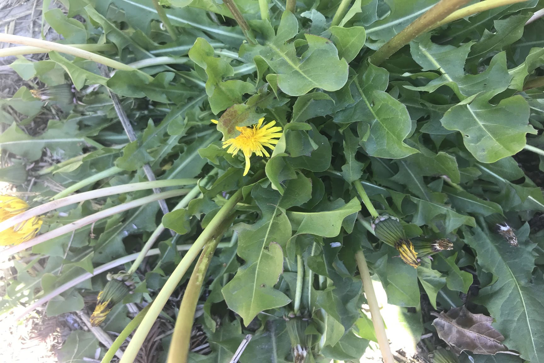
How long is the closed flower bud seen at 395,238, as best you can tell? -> 31 millimetres.
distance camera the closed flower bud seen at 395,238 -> 177 millimetres.
